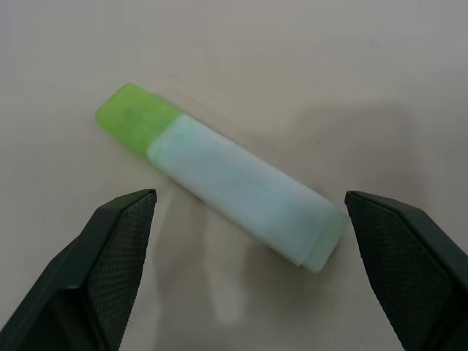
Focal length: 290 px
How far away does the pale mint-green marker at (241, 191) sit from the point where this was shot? The distance from the camera to the pale mint-green marker at (241, 191) is 10.2 centimeters.
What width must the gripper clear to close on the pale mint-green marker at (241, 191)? The pale mint-green marker at (241, 191) has a width of 2.5 centimeters.
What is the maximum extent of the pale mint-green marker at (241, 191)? The estimate for the length of the pale mint-green marker at (241, 191) is 10.7 centimeters.
